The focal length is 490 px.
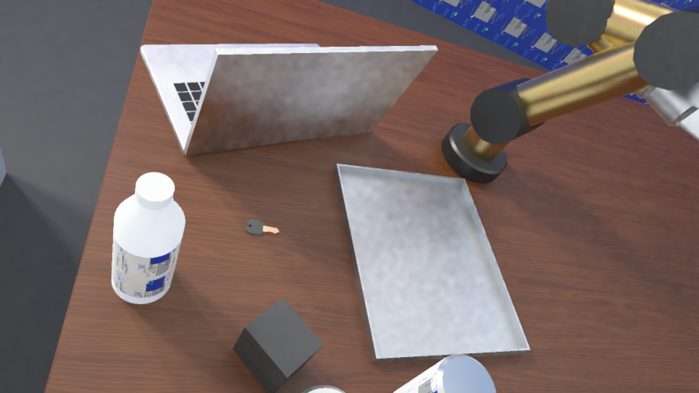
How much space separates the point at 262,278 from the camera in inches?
22.95

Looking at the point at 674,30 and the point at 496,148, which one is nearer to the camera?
the point at 674,30

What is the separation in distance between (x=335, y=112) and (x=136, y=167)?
0.272 meters

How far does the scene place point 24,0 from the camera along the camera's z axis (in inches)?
68.29

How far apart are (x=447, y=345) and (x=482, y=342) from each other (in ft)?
0.184

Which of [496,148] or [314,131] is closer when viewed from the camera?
[314,131]

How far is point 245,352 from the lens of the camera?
0.503 m

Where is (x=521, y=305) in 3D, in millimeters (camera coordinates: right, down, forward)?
(250, 158, 715)

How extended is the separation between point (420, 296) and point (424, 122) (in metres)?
0.361

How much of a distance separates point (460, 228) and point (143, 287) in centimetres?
46.6

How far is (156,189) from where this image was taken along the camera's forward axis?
1.335 feet

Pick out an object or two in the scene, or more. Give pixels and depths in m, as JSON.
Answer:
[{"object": "laptop", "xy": [276, 91], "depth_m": 0.590}, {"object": "bottle", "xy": [147, 240], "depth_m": 0.425}, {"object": "block", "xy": [276, 345], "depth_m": 0.478}, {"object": "tray", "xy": [424, 267], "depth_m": 0.683}]

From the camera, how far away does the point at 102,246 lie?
0.533 meters

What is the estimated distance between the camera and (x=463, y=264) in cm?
71.5

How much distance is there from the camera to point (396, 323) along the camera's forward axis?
0.613 metres

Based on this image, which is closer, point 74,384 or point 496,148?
point 74,384

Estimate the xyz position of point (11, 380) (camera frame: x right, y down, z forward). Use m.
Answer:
(-0.737, 0.402, 1.071)

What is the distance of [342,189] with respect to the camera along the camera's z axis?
695 mm
